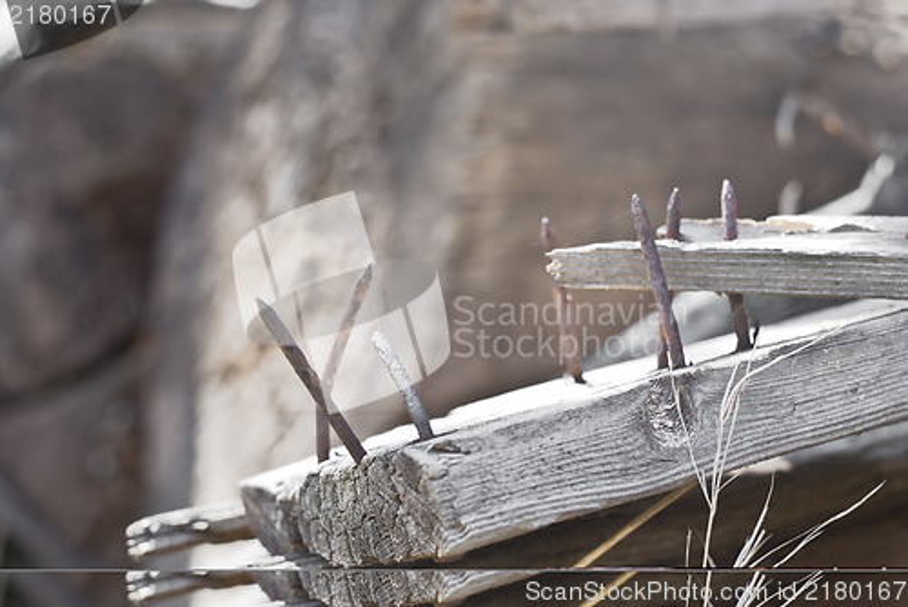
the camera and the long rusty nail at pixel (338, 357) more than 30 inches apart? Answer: no
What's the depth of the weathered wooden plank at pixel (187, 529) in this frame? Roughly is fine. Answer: ~53 centimeters
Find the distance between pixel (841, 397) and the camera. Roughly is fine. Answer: ~44 centimeters
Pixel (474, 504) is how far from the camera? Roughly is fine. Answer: ~40 centimeters
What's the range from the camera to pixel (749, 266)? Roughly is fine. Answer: ~44 centimeters
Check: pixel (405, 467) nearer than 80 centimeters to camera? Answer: yes
